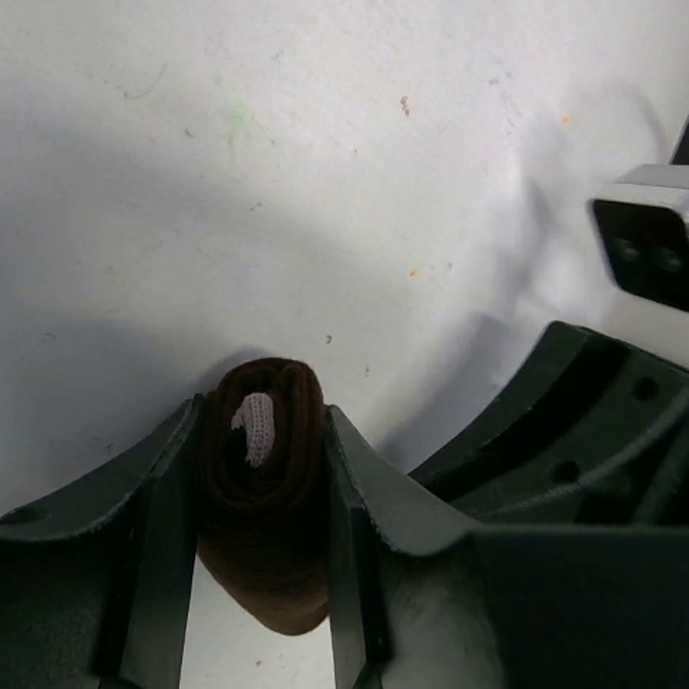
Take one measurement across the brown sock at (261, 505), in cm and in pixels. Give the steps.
Actual size ≈ 7.5 cm
Endpoints: (259, 359), (263, 623)
Apparent size = √((263 - 259)² + (623 - 359)²) = 264 px
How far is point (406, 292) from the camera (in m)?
0.20
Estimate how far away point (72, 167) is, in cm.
11.5
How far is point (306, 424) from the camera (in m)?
0.14
